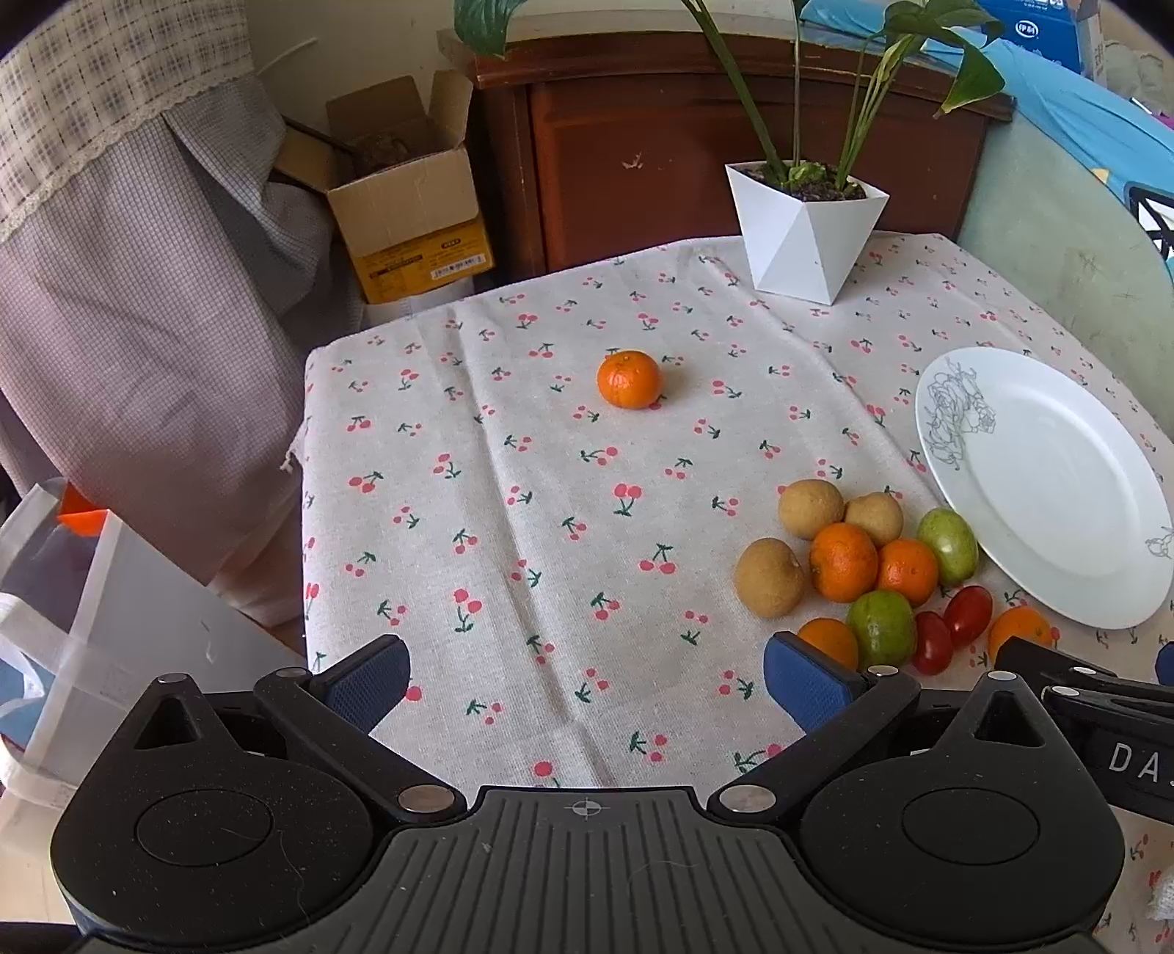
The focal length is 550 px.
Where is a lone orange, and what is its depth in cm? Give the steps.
Pixel: (628, 378)
Endpoints: (596, 380), (663, 380)
Apparent size = 663 - 596 = 67 px
Actual size ≈ 3.4 cm
Distance from the camera = focal length * actual size / apparent size = 550 * 3.4 / 67 = 27.9 cm
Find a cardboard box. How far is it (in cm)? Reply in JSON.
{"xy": [412, 213], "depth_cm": 39.7}
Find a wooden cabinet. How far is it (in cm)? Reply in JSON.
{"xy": [734, 147], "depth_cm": 31.8}
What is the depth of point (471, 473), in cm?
25.4
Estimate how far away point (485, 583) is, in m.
0.218
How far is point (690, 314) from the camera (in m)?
0.333
